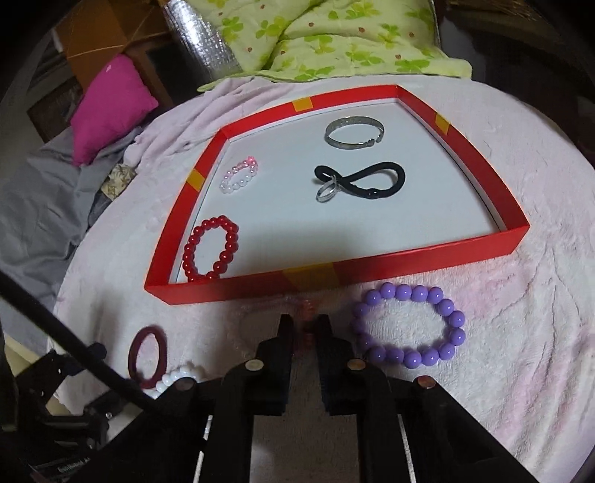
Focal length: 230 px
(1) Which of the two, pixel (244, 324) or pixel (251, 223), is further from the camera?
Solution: pixel (251, 223)
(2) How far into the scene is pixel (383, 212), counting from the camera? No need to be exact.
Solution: 0.15 m
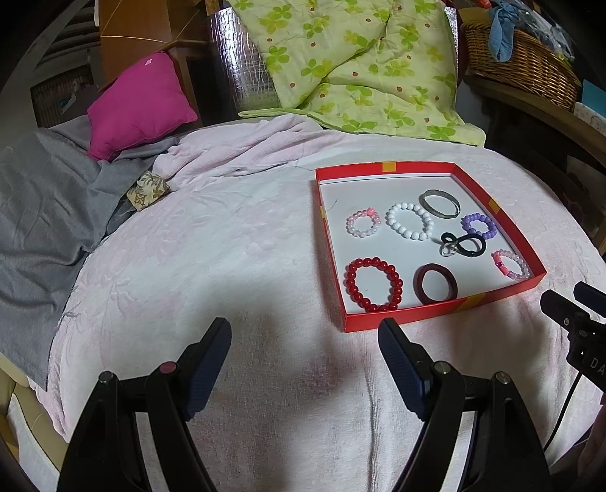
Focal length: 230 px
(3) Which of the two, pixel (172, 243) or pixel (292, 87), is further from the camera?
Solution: pixel (292, 87)
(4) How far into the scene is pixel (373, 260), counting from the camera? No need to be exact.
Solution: 0.24 m
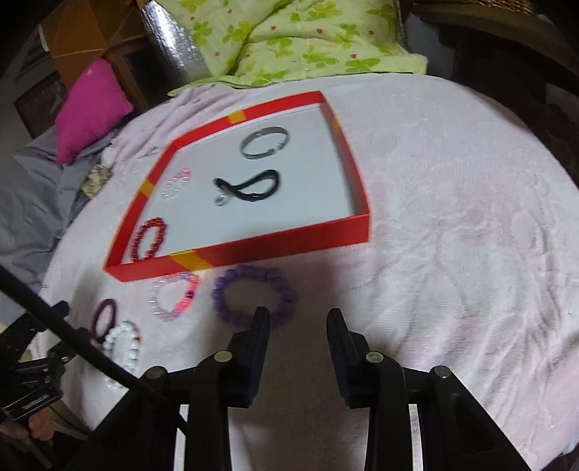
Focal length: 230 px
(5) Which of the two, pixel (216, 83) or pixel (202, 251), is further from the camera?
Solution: pixel (216, 83)
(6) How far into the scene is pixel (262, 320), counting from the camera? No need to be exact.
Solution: 0.10 m
